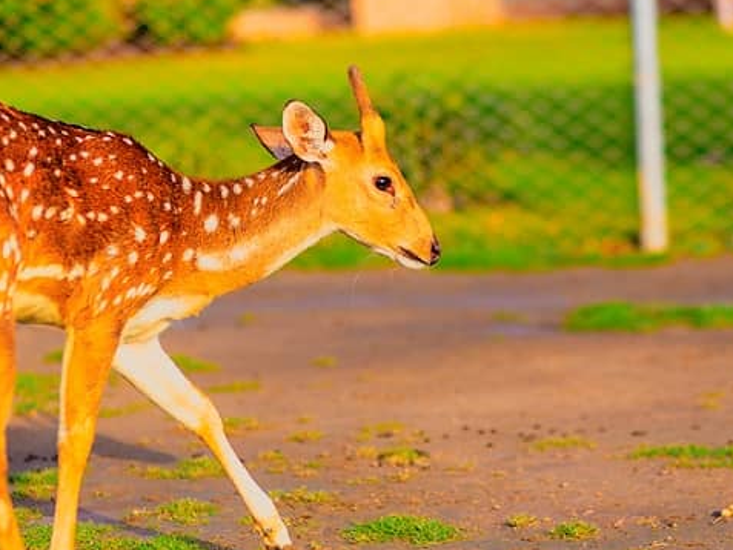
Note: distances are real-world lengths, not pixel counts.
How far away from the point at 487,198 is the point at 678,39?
1504 cm

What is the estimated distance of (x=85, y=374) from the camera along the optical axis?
7.41 m

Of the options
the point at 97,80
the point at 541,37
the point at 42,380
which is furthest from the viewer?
the point at 541,37

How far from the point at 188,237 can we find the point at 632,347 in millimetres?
4712

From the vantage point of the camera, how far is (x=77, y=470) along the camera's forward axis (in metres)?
7.43

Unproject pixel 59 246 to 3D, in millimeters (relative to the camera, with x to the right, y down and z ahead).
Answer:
(-1050, -97, 7356)

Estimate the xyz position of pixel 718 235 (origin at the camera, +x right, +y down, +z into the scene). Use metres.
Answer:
(2.47, -0.27, 15.27)

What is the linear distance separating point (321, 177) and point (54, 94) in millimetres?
16606

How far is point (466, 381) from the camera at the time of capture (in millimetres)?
11323

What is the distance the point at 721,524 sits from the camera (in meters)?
8.45

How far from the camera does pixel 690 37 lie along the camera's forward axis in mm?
31045

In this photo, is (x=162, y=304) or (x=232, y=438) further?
(x=232, y=438)

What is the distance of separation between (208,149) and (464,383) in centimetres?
582

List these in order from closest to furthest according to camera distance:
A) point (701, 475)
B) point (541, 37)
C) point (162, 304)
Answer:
point (162, 304) → point (701, 475) → point (541, 37)

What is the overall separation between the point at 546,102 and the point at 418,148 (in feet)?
22.2

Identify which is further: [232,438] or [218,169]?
[218,169]

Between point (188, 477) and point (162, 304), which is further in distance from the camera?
point (188, 477)

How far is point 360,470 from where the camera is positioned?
943cm

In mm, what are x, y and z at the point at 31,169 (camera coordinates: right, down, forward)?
(-1139, -358, 7322)

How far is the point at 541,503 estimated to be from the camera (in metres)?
8.85

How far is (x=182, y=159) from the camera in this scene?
1631cm

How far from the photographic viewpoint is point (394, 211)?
26.5ft

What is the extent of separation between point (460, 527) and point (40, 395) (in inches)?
129
